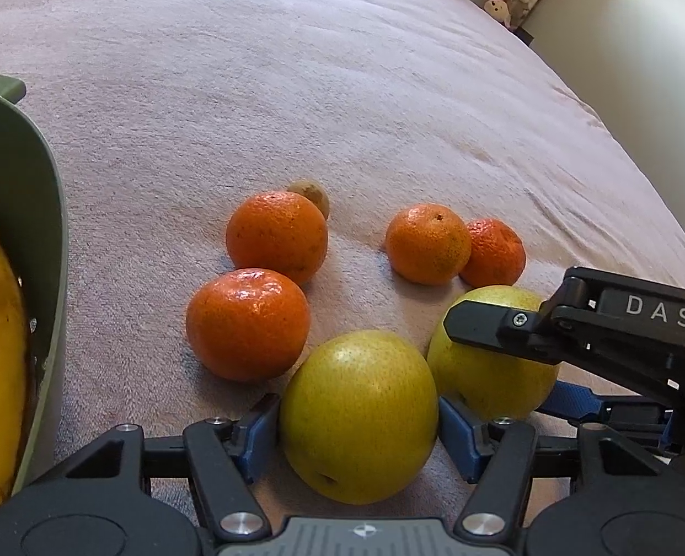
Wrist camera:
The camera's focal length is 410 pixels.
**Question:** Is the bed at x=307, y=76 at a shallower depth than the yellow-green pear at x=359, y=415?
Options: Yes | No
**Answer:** No

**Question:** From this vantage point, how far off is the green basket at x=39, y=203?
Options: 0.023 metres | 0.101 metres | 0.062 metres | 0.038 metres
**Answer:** 0.101 metres

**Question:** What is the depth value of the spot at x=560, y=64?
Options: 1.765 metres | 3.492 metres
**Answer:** 1.765 metres

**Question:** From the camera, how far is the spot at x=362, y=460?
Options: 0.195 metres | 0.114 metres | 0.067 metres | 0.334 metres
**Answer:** 0.114 metres

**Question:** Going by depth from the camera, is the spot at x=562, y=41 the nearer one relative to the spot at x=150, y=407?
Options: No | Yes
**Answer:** No

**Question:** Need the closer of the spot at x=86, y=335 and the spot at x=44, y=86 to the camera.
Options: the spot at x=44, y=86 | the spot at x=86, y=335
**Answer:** the spot at x=86, y=335

